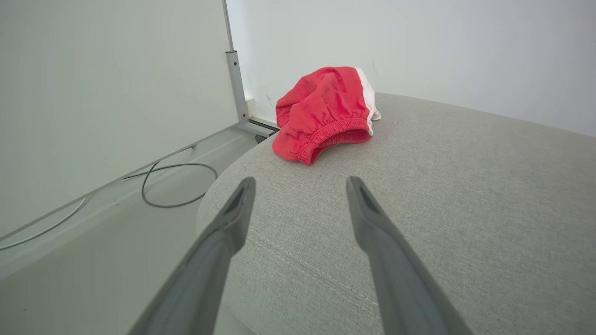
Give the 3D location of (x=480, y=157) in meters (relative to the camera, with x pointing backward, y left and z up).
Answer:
(-0.291, -0.244, 0.027)

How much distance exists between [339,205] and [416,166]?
0.120 m

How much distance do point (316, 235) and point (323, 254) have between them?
22 mm

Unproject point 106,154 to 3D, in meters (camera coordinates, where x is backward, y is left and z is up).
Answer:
(-0.649, 0.570, 0.070)

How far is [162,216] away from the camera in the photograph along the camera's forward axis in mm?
670

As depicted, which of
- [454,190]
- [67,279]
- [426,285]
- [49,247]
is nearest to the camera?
[426,285]

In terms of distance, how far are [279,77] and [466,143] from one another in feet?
2.524

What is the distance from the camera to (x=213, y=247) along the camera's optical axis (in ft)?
0.229

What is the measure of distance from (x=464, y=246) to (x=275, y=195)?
205 mm

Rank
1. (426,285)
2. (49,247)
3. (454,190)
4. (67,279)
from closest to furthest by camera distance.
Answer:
(426,285) → (454,190) → (67,279) → (49,247)

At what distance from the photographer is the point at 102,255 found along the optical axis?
553 mm

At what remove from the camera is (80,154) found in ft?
1.957

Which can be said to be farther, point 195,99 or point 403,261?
point 195,99

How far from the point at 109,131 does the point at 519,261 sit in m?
0.900

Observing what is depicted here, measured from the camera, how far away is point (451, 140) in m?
0.329

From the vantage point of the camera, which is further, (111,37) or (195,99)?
(195,99)

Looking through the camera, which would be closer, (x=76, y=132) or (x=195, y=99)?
(x=76, y=132)

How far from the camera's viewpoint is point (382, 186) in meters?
0.269

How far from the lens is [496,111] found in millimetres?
568

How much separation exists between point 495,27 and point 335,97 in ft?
1.666

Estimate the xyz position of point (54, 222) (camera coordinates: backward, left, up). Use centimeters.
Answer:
(-63.0, 72.9, -13.5)

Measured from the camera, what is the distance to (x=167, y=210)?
2.265 ft

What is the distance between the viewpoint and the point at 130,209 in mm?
692
